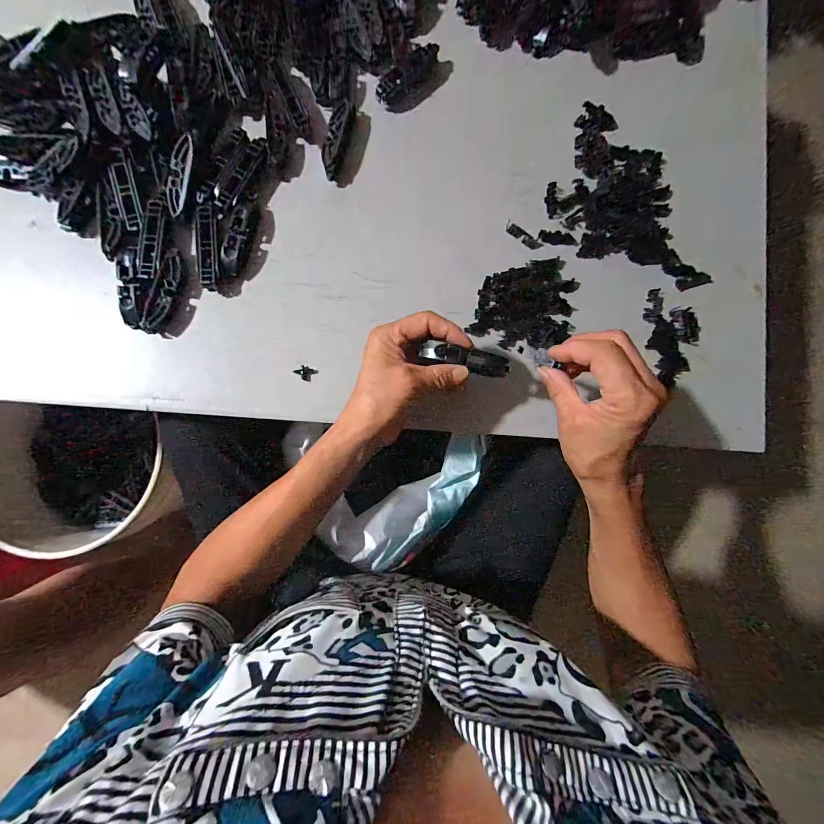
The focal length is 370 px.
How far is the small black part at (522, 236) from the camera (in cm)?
37.9
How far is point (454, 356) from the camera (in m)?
0.30
